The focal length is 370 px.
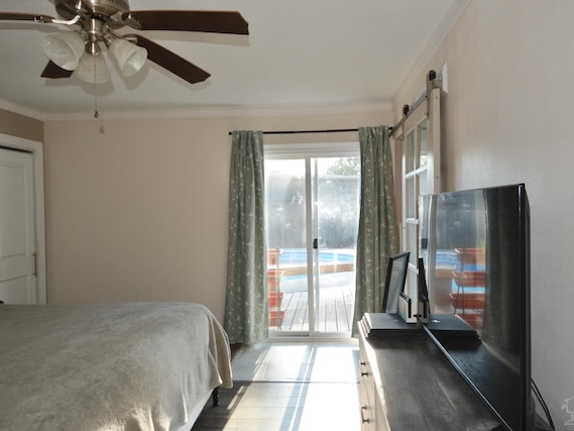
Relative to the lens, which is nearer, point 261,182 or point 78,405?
point 78,405

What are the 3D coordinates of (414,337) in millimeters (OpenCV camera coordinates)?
(605, 580, 1737)

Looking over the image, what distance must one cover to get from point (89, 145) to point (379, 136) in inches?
121

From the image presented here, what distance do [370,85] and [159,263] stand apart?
2.76m

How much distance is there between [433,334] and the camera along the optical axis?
1574mm

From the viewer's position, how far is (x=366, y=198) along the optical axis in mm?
3607

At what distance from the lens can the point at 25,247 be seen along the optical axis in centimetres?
384

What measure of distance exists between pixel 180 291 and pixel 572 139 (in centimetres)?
365

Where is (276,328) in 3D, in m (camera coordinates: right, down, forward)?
(-0.11, 1.22, 3.97)

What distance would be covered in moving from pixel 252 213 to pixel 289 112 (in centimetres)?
111

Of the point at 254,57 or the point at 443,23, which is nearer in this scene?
the point at 443,23

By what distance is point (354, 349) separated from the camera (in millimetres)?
3558

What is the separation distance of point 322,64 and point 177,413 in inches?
94.1

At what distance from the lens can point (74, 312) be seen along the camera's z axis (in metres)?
2.48

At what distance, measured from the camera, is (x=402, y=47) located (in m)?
2.43

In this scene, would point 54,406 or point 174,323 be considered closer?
point 54,406

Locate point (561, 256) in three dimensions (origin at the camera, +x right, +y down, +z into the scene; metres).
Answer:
(0.80, 0.12, 1.05)

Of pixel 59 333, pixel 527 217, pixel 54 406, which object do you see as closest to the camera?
pixel 527 217

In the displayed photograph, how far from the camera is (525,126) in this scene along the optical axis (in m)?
1.24

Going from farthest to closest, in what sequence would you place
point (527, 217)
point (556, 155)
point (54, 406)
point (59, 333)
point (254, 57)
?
point (254, 57)
point (59, 333)
point (54, 406)
point (556, 155)
point (527, 217)

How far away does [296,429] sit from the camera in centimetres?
234

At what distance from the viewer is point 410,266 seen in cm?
286

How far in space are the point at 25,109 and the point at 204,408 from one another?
133 inches
